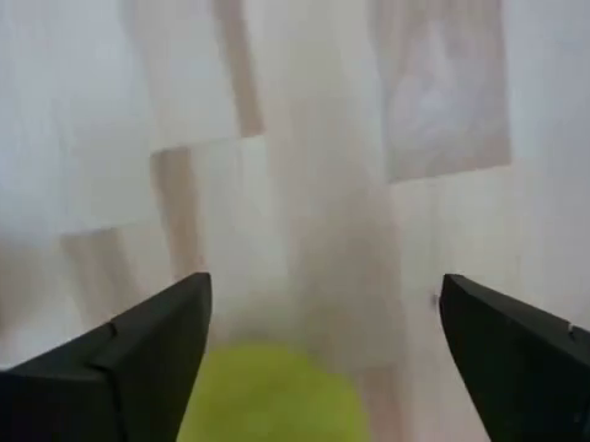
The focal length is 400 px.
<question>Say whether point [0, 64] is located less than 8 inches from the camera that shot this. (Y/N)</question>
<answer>Y</answer>
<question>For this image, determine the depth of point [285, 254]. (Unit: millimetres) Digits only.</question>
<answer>158</answer>
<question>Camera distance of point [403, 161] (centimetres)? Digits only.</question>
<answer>15.1</answer>
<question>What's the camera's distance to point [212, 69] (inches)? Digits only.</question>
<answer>5.7</answer>
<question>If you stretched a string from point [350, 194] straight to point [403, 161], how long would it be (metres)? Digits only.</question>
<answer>0.023</answer>
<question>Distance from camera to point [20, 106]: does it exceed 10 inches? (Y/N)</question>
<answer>N</answer>
